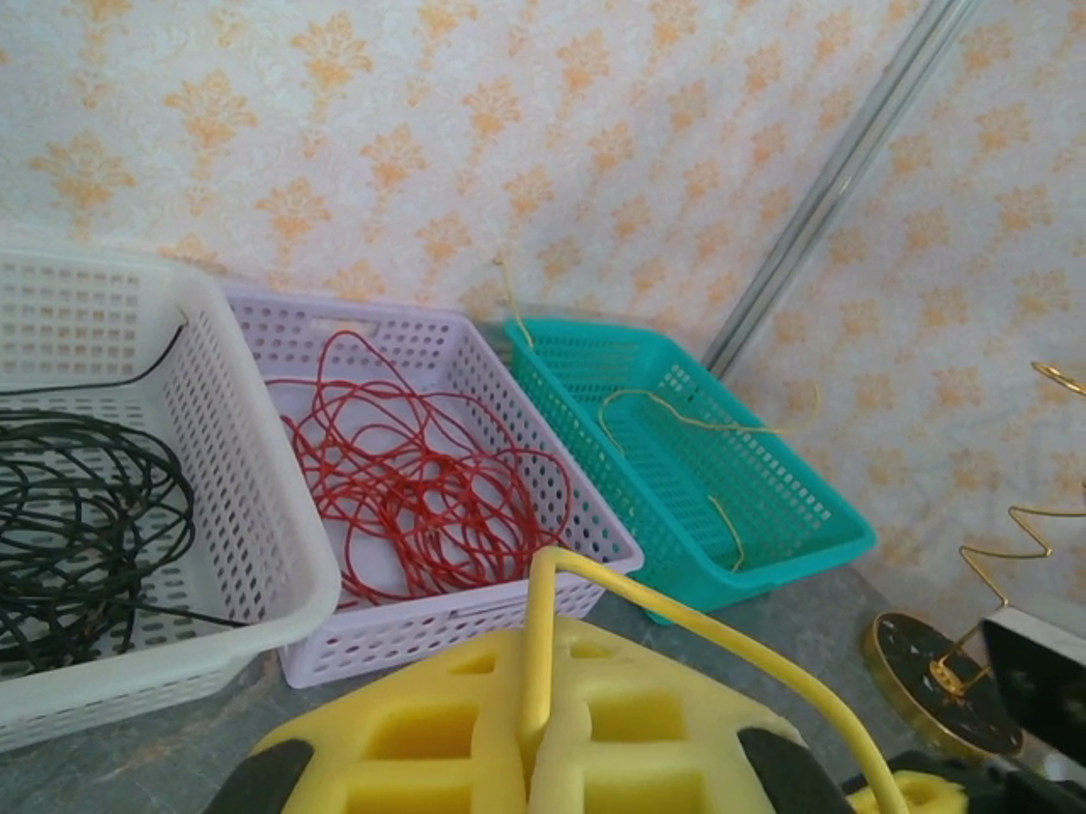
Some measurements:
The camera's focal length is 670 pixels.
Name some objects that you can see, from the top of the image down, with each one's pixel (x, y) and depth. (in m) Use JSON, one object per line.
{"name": "white plastic basket", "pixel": [433, 350], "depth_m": 0.692}
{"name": "red wire bundle", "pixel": [384, 460], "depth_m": 0.576}
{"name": "black wire bundle", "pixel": [92, 507], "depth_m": 0.424}
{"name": "teal plastic basket", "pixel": [716, 518], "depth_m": 0.729}
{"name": "white plastic basket", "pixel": [260, 557], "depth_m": 0.380}
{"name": "gold metal stand", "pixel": [929, 677], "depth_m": 0.629}

